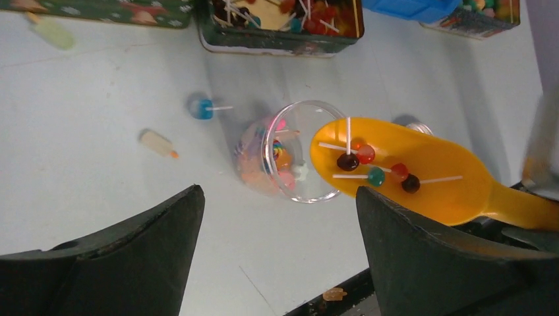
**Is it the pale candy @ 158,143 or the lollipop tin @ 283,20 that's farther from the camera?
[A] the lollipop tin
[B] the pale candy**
[A] the lollipop tin

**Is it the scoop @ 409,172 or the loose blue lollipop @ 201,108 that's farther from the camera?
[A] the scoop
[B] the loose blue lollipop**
[B] the loose blue lollipop

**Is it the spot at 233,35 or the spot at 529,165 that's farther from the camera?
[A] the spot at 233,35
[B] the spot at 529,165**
[A] the spot at 233,35

